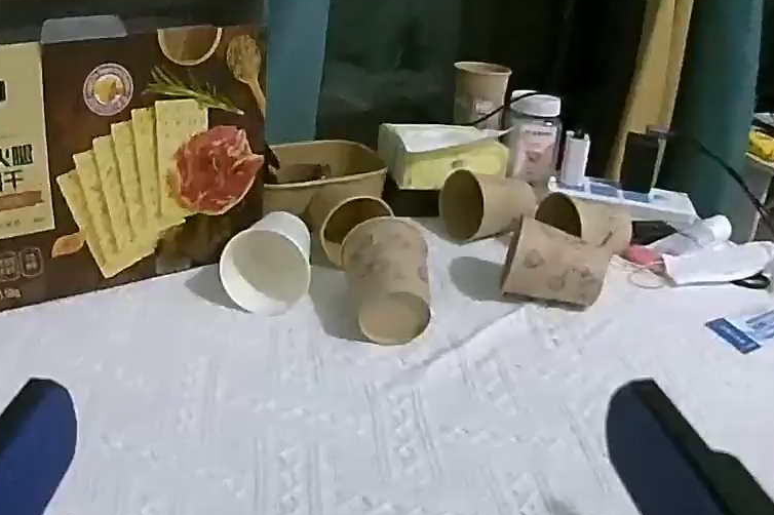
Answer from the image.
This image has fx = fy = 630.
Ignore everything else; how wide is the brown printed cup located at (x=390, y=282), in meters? About 0.061 m, judging by the image.
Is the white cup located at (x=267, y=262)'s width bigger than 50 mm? Yep.
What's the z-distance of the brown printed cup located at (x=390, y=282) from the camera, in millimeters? Its depth is about 464 mm.
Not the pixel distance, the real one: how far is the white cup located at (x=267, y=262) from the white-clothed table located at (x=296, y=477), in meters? Roughly 0.200 m.
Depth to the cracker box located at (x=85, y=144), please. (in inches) Estimated at 18.6 in.
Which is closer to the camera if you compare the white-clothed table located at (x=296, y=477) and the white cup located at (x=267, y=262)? The white-clothed table, it seems.
